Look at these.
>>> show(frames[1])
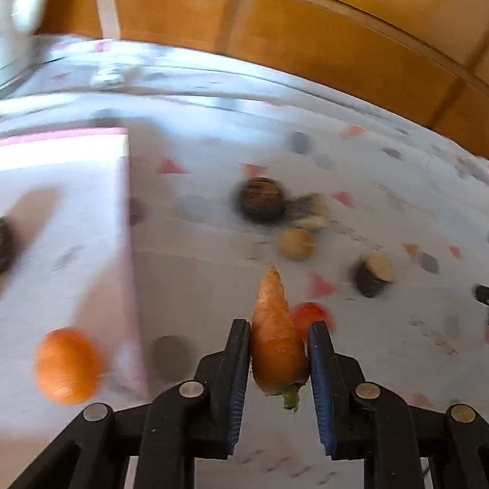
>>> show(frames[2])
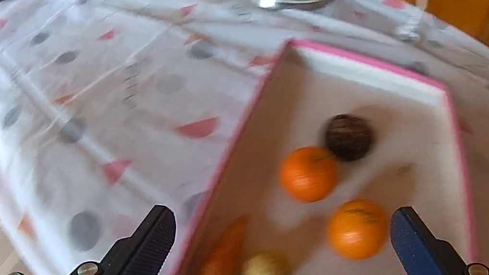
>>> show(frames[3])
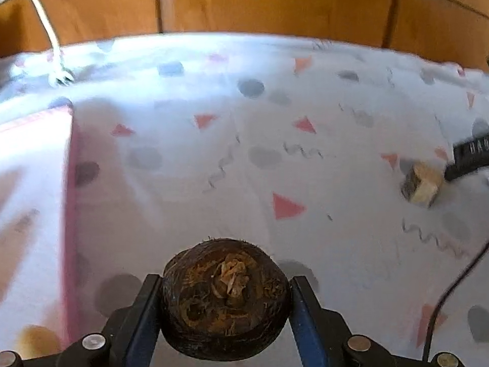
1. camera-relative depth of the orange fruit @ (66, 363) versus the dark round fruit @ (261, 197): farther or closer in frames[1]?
Closer
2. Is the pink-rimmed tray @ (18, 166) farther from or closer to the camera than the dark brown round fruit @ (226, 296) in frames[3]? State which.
Farther
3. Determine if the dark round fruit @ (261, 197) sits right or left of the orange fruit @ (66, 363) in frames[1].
Right
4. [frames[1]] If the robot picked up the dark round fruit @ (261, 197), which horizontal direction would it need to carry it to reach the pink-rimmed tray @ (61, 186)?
Left
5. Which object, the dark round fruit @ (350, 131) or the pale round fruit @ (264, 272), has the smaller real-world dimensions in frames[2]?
The pale round fruit
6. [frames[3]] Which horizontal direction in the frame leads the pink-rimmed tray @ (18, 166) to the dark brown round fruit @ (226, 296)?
Right
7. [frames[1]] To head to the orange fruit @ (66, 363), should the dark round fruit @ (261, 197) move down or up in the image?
Down
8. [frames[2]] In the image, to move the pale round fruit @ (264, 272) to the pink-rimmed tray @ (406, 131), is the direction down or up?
Up
